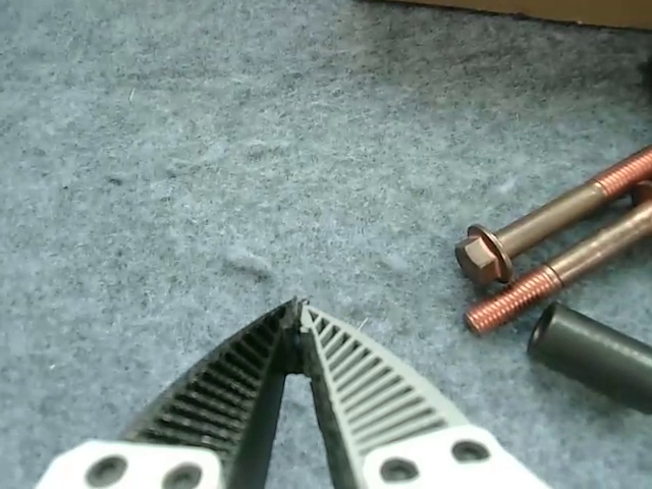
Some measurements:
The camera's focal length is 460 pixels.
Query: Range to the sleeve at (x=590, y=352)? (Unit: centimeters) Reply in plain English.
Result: From the viewpoint of this photo, the sleeve at (x=590, y=352) is 12.4 centimeters away.
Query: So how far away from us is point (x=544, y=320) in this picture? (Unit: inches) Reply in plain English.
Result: From the viewpoint of this photo, point (x=544, y=320) is 5.2 inches away.
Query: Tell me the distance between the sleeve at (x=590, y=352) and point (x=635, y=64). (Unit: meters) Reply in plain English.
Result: The real-world distance between the sleeve at (x=590, y=352) and point (x=635, y=64) is approximately 0.105 meters.
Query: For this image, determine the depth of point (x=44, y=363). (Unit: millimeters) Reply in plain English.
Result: Point (x=44, y=363) appears at a camera distance of 166 millimeters.
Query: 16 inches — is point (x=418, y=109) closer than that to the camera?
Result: Yes.
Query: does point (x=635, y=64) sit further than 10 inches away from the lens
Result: No.
